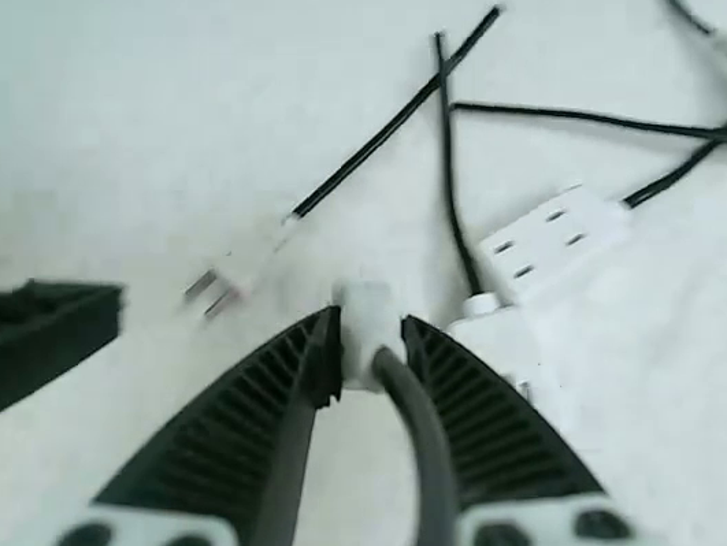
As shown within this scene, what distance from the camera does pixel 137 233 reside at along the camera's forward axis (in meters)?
0.290

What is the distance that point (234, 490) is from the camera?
3.43 inches

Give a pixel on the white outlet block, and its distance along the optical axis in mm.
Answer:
[557,236], 222 mm

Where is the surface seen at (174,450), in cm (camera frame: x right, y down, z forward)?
(-2.8, 2.6, 9.3)

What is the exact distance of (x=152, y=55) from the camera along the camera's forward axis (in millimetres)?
350

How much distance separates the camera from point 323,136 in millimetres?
292

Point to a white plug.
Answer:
(362, 311)

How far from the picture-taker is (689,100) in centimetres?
26.0

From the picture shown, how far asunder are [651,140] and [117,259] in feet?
0.779

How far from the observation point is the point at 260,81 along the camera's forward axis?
12.62 inches

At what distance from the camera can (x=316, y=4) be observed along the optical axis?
0.342 meters

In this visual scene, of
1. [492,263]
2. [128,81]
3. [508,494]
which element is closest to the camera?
[508,494]

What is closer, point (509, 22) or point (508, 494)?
point (508, 494)

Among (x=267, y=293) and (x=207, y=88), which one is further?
(x=207, y=88)

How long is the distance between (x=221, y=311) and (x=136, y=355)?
3.8cm

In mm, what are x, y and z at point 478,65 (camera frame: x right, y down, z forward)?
(55, -100, 293)

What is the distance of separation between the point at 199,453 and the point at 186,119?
258 mm

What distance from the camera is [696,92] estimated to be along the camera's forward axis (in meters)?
0.261

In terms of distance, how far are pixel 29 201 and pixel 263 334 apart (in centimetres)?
15.6
